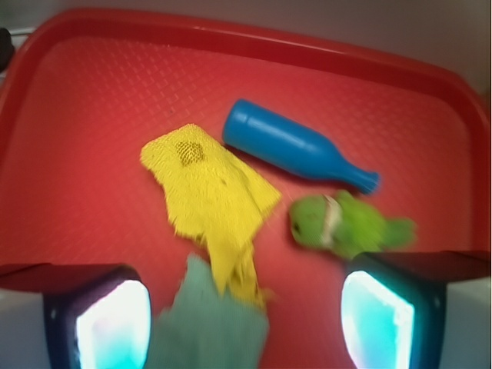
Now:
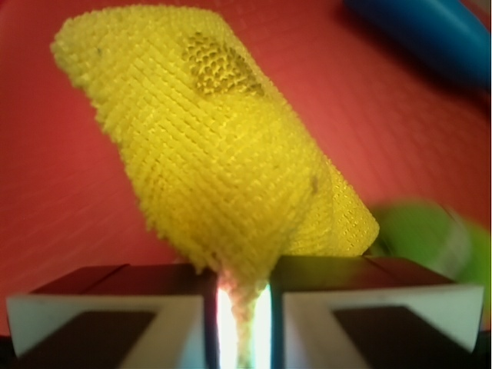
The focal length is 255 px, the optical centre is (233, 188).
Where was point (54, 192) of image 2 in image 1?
[91, 224]
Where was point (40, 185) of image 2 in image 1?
[80, 221]
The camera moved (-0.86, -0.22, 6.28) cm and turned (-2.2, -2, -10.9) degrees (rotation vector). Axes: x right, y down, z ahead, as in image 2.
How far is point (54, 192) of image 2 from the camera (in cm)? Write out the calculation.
Match in image 1: (91, 224)
Lens distortion: too large to triangulate
Depth ≈ 13.1 cm
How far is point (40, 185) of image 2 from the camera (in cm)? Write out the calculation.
Match in image 1: (80, 221)
Lens distortion: too large to triangulate
Depth ≈ 13.1 cm
